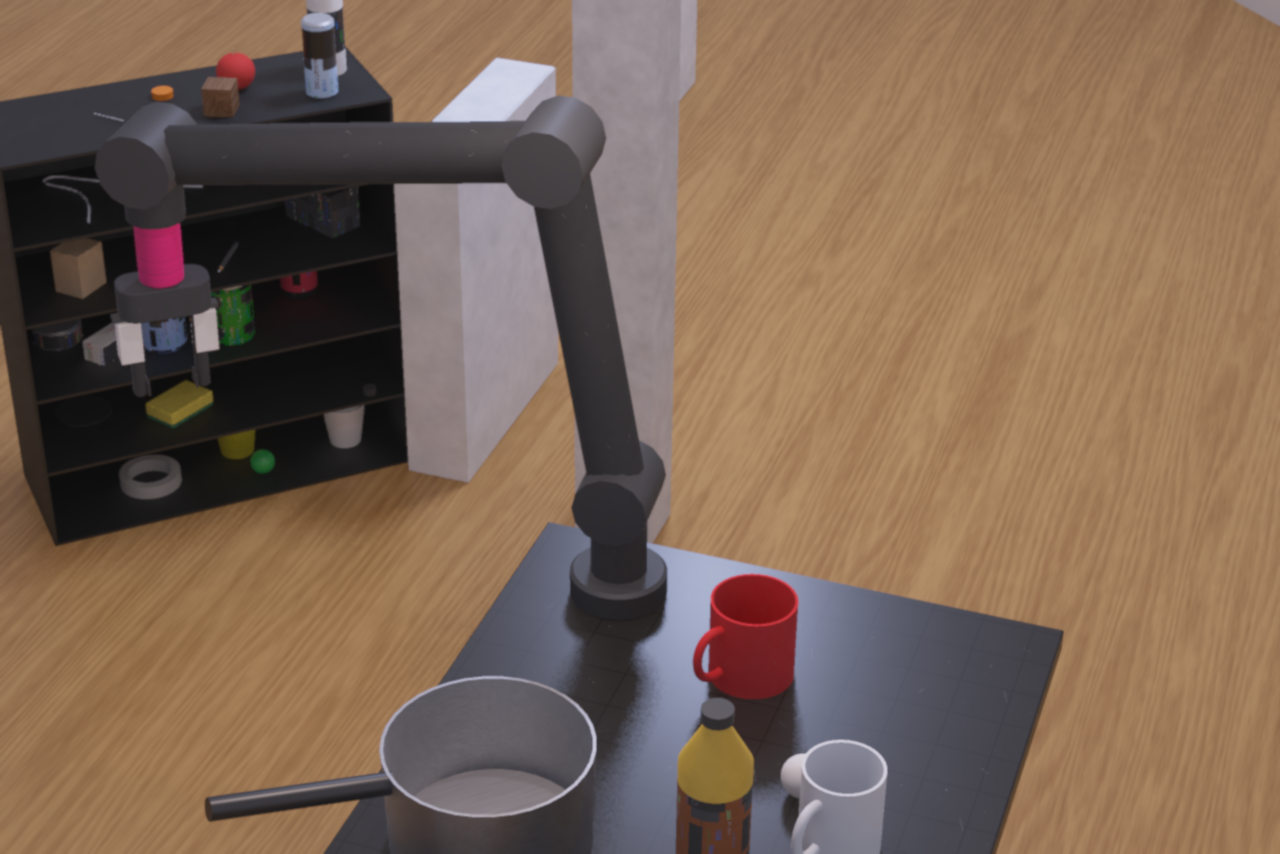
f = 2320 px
Estimate how far the mug at pixel (840, 800) lies from the bottle at pixel (714, 786) in the physical scene.
[1] 22 cm
[2] 37 cm
[3] 13 cm
[4] 8 cm
[3]
Report the depth difference of pixel (274, 518) with respect to pixel (878, 762).
[1] 191 cm
[2] 112 cm
[1]
At what distance from the camera does the mug at pixel (840, 800) appear?
[1] 1041 cm
[2] 360 cm
[3] 612 cm
[4] 212 cm
[4]
In this picture, how far from the camera is the bottle at pixel (714, 786)?
[1] 96 cm
[2] 206 cm
[3] 301 cm
[4] 141 cm
[2]
